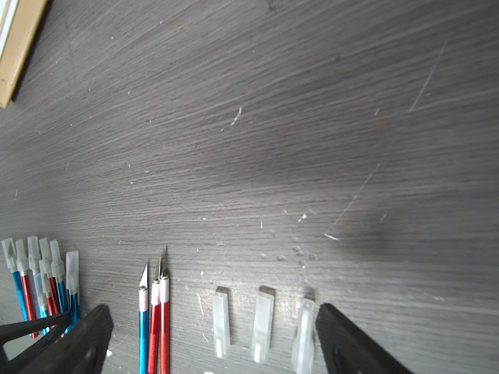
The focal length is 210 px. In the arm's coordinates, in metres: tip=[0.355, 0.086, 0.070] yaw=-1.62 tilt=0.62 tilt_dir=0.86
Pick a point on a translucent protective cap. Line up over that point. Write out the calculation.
Translucent protective cap: at (219, 297)
Where the gripper would land: (262, 264)
Gap right in the picture: about -0.031 m
Gap up in the picture: about -0.029 m
Picture right, in the arm's axes = (cos(yaw), sin(yaw)) = (cos(-1.62), sin(-1.62)) = (-0.049, -0.999)
Picture up, in the arm's axes = (-sin(yaw), cos(yaw)) = (0.999, -0.049)
Move = gap right * picture right + gap up * picture up = -0.031 * (-0.049, -0.999) + (-0.029) * (0.999, -0.049) = (-0.027, 0.032) m
Goal = tip + move = (0.355, 0.086) + (-0.027, 0.032) = (0.328, 0.118) m
Length of the move = sqrt((-0.027)^2 + 0.032^2) = 0.042 m
Lined up before moving (within 0.02 m)? 0.042 >= 0.02, so no
